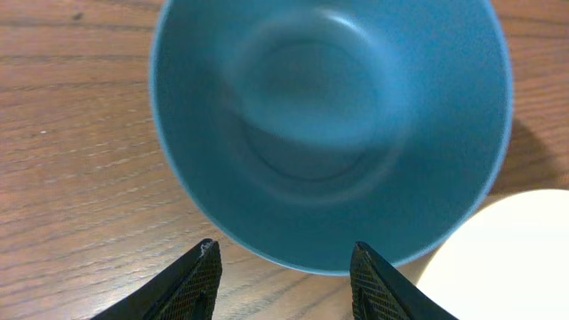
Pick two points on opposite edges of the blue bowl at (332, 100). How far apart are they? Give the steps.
True size ≈ 15.7 cm
Opposite edges: (160, 137), (508, 137)
Size in the image = 508 − 160 = 348 px
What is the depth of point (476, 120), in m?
0.147
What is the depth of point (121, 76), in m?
0.173
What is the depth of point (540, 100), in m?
0.220
